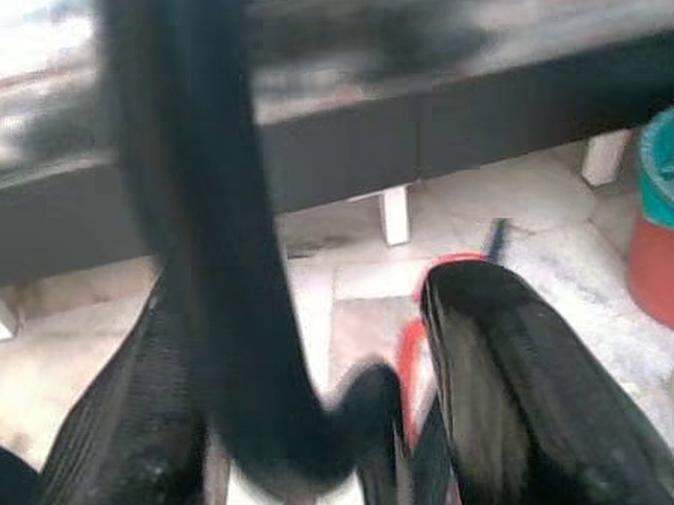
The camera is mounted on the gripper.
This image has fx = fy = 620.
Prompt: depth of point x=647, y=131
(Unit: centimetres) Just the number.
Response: 86.7

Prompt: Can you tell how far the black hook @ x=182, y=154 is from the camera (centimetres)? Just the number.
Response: 5.6

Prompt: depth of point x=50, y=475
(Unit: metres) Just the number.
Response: 0.060

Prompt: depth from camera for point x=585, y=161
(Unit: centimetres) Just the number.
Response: 115.0

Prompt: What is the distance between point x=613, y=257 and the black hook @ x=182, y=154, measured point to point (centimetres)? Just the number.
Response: 108.7

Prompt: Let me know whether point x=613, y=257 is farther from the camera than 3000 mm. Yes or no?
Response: no

